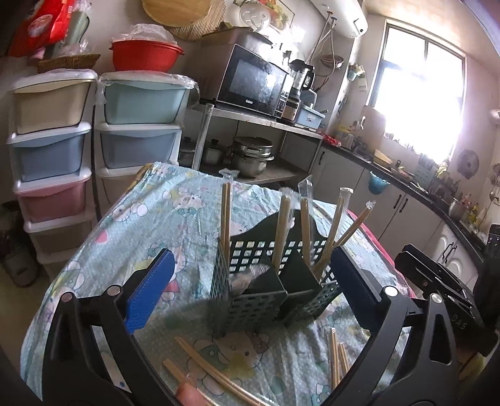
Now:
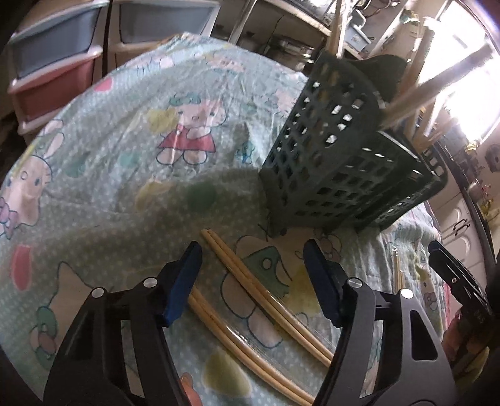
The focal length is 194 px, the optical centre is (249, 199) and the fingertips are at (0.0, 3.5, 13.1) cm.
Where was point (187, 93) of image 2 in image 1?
[158, 244]
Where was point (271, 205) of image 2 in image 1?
[214, 321]
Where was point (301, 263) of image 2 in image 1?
[235, 352]
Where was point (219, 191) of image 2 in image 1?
[181, 318]
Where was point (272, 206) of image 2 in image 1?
[214, 322]
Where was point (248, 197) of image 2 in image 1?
[199, 319]
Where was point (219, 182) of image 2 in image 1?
[181, 313]
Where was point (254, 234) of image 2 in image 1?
[204, 338]
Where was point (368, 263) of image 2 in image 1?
[297, 345]
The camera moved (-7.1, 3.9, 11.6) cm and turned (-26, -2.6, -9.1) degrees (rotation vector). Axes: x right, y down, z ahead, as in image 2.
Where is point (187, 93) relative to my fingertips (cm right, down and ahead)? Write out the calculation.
Match in image 1: (158, 244)
Lens distortion: too large to triangulate
Estimated depth ≈ 20.5 cm
Right of the camera ≈ -7.7 cm
Down from the camera ≈ -13.1 cm
From the fingertips = (right, down, depth) - fingertips = (-7.7, -13.1, 20.5) - (0.0, 3.5, 13.1) = (-7.7, -16.6, 7.4) cm
Would the fingertips close on that exact spot? no
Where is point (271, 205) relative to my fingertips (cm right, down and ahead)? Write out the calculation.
Match in image 1: (214, 321)
Lens distortion: too large to triangulate
Estimated depth ≈ 14.9 cm
Right of the camera = (x - centre x) · depth / focal length = (271 - 249) · 14.9 / 194 = 1.7 cm
Down from the camera = (y - centre y) · depth / focal length = (205 - 199) · 14.9 / 194 = 0.5 cm
From the fingertips = (right, down, depth) - fingertips = (1.7, 0.5, 14.9) - (0.0, 3.5, 13.1) = (1.7, -3.0, 1.8) cm
Would the fingertips close on that exact spot? no
